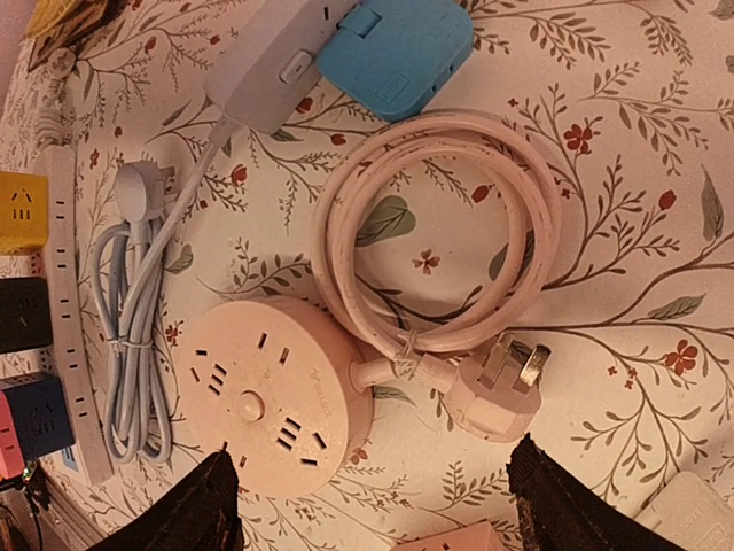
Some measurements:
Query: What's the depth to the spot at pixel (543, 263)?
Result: 5.2 inches.
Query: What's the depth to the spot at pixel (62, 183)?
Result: 10.3 inches.
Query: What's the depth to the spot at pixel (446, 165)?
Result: 6.5 inches.
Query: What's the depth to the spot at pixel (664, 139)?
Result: 5.1 inches.
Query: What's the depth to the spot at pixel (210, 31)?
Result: 8.5 inches.
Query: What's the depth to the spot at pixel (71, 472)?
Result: 9.9 inches.
